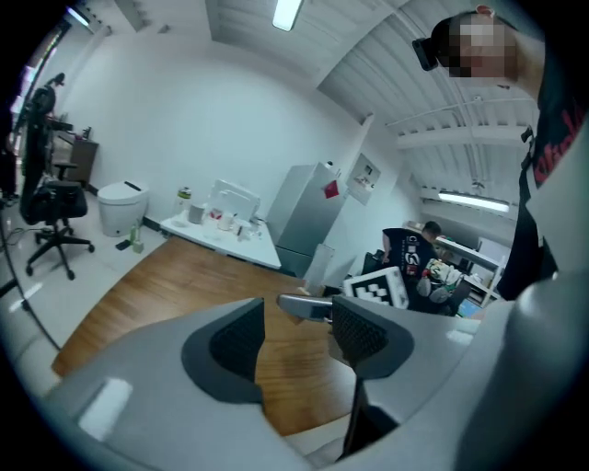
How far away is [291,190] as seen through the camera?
1.366 m

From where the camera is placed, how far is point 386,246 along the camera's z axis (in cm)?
141.7

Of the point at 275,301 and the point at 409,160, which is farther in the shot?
the point at 409,160

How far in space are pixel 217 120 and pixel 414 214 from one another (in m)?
3.940

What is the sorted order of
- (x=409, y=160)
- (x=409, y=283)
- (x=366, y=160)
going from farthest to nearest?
(x=409, y=160), (x=366, y=160), (x=409, y=283)

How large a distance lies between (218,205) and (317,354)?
2.297 feet

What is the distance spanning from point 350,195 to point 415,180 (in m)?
1.987

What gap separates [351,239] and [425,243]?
41.07 inches

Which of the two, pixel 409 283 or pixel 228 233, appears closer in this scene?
pixel 228 233

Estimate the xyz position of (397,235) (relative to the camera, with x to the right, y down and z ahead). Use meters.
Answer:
(1.122, 0.020, 1.344)

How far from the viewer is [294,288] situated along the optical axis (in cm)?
65.3

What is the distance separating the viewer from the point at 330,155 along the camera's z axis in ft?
5.431

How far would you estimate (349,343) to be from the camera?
69 mm

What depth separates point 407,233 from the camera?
1.290m

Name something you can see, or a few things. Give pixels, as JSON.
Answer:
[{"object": "card", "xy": [320, 266]}]

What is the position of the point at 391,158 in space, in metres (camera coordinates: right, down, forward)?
(1.550, -1.228, 1.828)

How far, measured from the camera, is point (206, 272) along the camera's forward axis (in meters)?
0.450

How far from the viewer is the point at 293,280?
72.2cm
